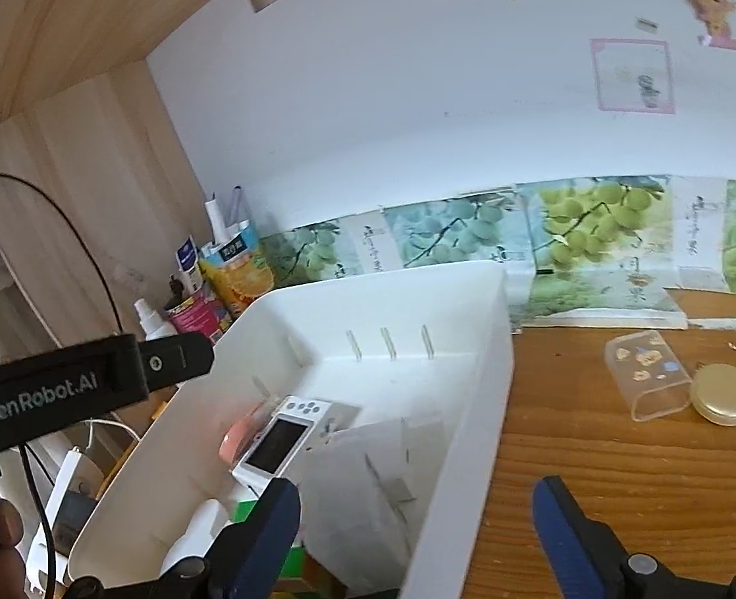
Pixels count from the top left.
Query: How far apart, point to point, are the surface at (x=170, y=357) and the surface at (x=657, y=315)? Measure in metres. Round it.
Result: 0.36 m
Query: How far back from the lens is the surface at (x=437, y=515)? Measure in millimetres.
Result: 140 mm
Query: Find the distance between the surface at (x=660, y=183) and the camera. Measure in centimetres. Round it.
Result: 30 cm
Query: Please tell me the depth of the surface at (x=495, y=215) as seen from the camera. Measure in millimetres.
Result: 402 mm
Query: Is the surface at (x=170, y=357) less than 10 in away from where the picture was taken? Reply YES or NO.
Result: YES
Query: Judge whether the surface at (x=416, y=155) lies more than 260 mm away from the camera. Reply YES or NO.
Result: YES
